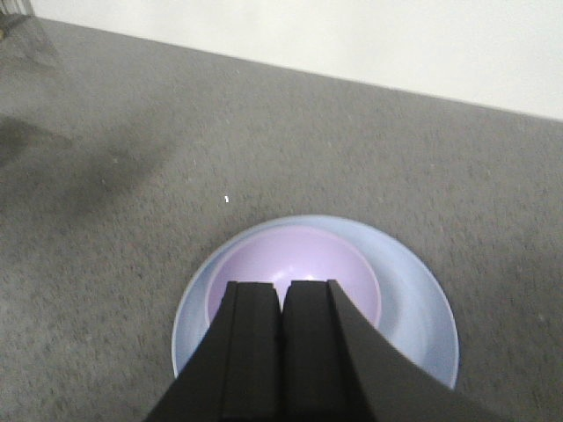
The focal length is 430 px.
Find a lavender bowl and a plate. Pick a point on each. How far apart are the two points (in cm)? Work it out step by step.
Lavender bowl: pixel (284, 254), depth ≈ 38.8 cm
Plate: pixel (417, 323), depth ≈ 36.4 cm
Offset in the image plane ≈ 12.2 cm
Depth offset = 38.8 − 36.4 = 2.4 cm
Distance = √(offset in the image plane² + depth offset²) = √(12.2² + 2.4²) = 12.4 cm
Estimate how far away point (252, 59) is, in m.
0.70
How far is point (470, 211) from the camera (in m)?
0.45
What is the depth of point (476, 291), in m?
0.39
